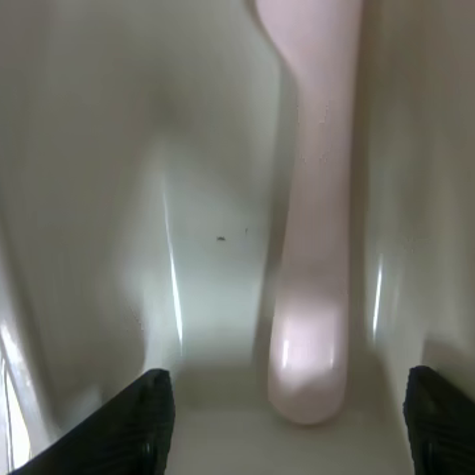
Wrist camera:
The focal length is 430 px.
What is the two-direction offset between the gripper axis and the white plastic utensil handle near <310, 25> in millimetres? No need to be exact.

Right by 5 mm, then up by 73 mm

Along the gripper's pointing direction, how far is the fingertip plane from the white plastic utensil handle near <310, 25> in millimetres? No need to be exact.

31 mm

